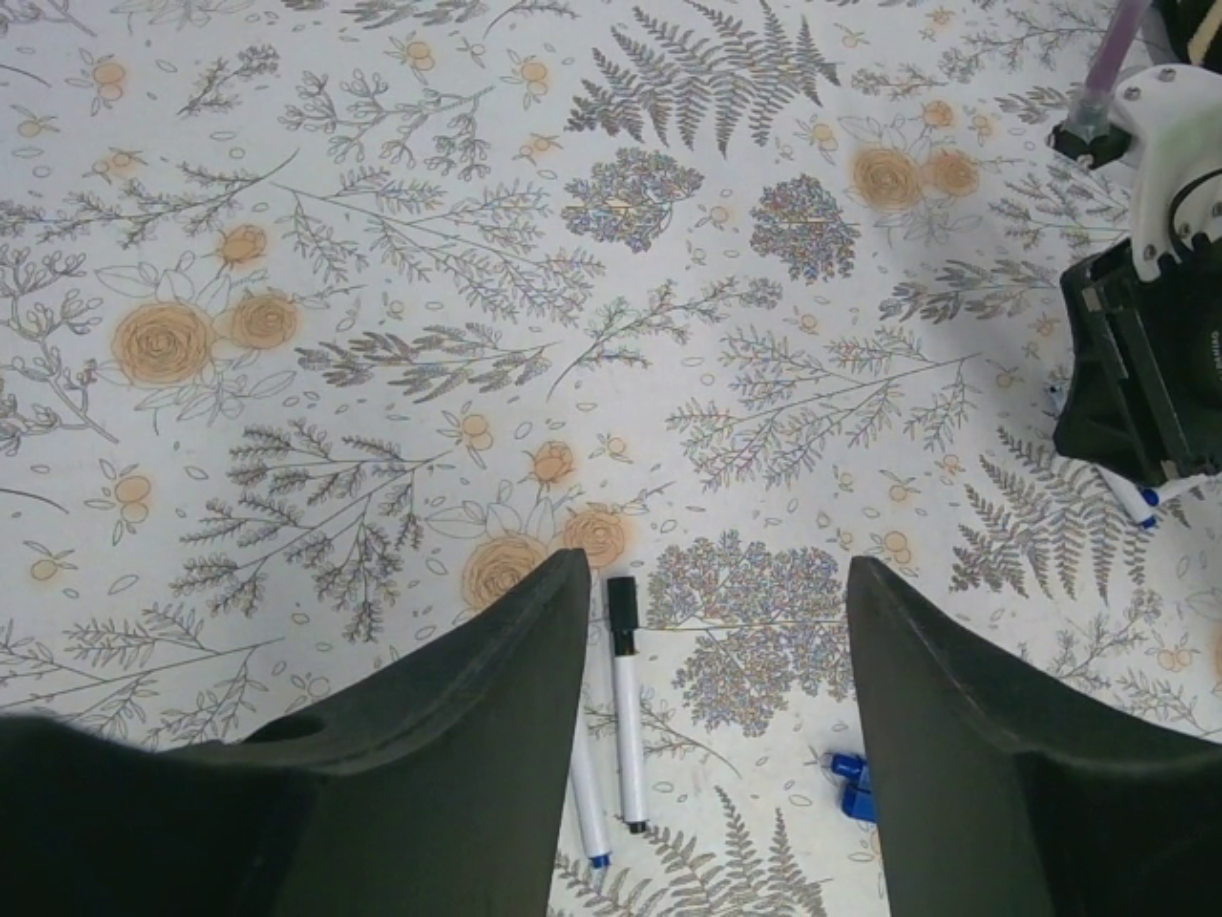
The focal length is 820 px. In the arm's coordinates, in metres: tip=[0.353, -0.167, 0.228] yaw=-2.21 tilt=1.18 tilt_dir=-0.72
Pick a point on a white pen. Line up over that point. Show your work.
White pen: at (621, 587)
Spot straight below the gripper: (629, 655)
Offset right in the image ≈ -0.004 m
Offset up in the image ≈ 0.028 m
Image right, in the arm's axes = (cos(yaw), sin(yaw)) = (cos(-2.21), sin(-2.21)) = (-0.597, -0.803)
Image up, in the arm's axes = (-sin(yaw), cos(yaw)) = (0.803, -0.597)
Move = offset right · image right + offset up · image up = -0.004 · (-0.597, -0.803) + 0.028 · (0.803, -0.597) = (0.025, -0.014) m
New position = tip + move = (0.353, -0.167) + (0.025, -0.014) = (0.378, -0.181) m
Length of the move = √(0.025² + (-0.014)²) = 0.029 m
Already lined up (within 0.02 m)? 0.029 ≥ 0.02, so no
